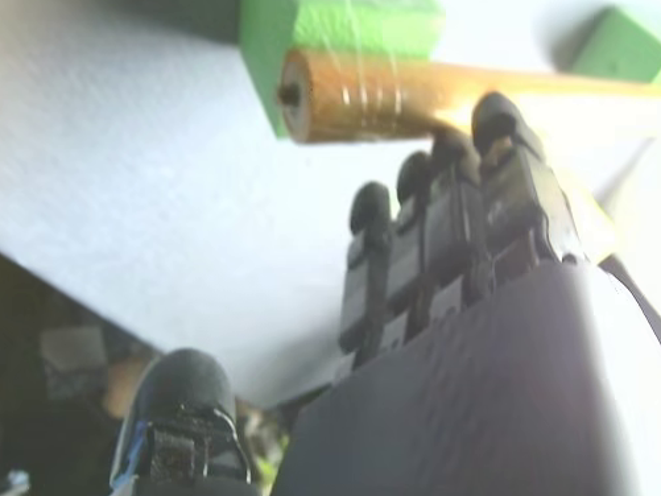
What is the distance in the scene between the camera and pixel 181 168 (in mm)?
257

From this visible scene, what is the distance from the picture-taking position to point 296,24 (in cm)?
14.6

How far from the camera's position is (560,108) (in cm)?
19.2

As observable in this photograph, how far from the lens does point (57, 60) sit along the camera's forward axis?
0.621 ft

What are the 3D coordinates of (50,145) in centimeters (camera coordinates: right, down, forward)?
(-12.6, -4.6, 21.8)

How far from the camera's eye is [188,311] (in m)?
0.397

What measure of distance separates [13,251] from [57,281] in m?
0.040

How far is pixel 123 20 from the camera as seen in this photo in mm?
186

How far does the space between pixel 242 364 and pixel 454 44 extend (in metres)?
0.437

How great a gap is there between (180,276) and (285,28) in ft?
0.775

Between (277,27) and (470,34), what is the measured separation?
14.4 centimetres

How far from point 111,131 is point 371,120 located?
0.450 feet

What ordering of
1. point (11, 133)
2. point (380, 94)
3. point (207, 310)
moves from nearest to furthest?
point (380, 94) < point (11, 133) < point (207, 310)

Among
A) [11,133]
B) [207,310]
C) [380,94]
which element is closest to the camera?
[380,94]

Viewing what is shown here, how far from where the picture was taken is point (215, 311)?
16.35 inches

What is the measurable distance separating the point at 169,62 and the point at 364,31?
0.316 ft

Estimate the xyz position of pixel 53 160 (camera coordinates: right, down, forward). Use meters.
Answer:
(-0.129, -0.041, 0.225)

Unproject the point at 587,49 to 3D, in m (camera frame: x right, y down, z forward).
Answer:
(0.179, -0.139, 0.288)

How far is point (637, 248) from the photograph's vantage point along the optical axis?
19.80 inches

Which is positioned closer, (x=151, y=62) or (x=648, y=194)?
(x=151, y=62)

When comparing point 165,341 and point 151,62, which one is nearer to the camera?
point 151,62

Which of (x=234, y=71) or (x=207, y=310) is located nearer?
(x=234, y=71)

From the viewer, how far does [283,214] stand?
32.6 cm
